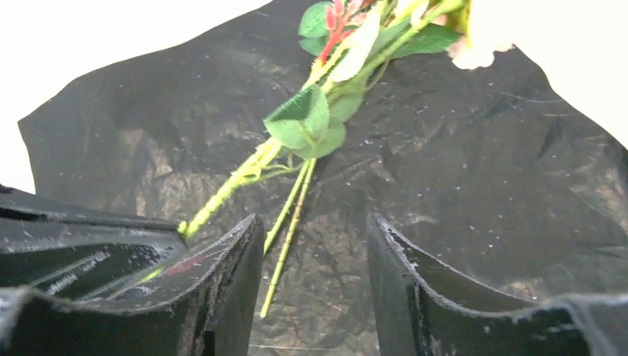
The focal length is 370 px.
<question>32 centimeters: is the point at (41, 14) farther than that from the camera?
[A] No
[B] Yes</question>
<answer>[B] Yes</answer>
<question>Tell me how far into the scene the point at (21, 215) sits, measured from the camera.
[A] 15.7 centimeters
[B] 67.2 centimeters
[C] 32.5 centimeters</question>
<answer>[A] 15.7 centimeters</answer>
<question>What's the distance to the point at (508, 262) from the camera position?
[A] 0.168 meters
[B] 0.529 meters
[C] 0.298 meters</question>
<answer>[C] 0.298 meters</answer>
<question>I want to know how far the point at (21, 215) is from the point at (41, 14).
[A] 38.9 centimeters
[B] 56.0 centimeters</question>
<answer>[B] 56.0 centimeters</answer>
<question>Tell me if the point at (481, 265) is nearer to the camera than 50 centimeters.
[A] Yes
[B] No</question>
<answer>[A] Yes</answer>
